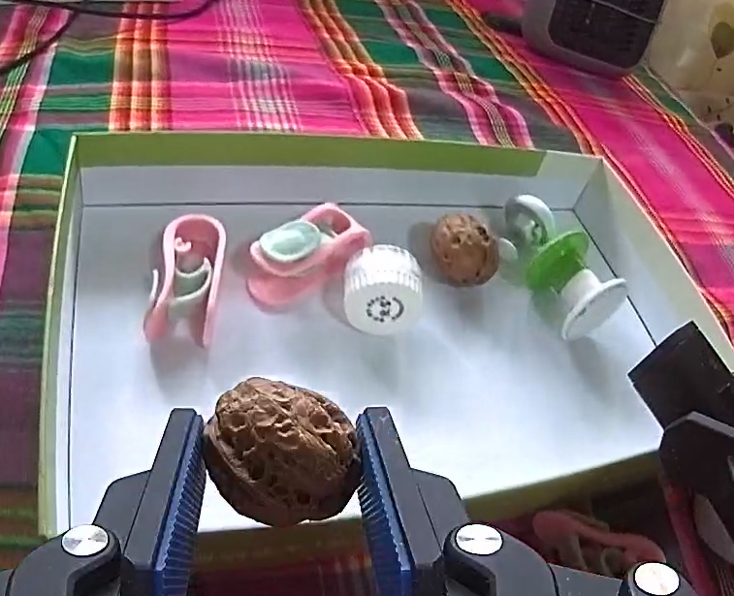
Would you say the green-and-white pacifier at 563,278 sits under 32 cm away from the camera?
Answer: Yes.
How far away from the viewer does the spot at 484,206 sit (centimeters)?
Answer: Around 27.7 cm.
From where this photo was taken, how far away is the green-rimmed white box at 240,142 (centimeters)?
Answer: Around 21.5 cm.
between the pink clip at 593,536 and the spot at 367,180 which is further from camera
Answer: The spot at 367,180.
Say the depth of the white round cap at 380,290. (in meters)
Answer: Around 0.195 m.
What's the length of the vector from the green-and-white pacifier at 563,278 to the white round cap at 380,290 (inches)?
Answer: Around 3.2 in.
